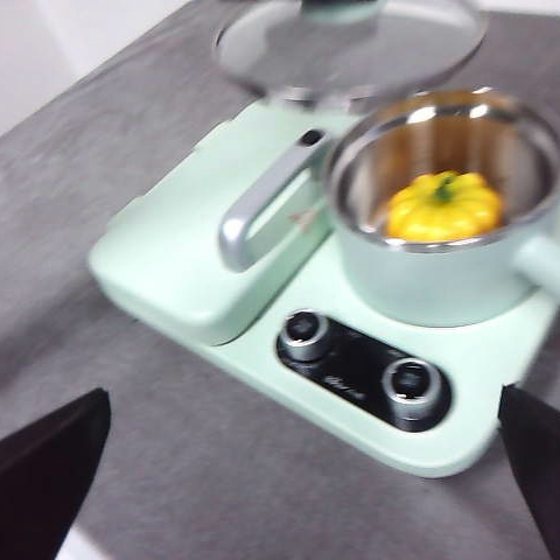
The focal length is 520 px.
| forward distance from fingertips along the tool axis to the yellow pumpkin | 10.0 inches |
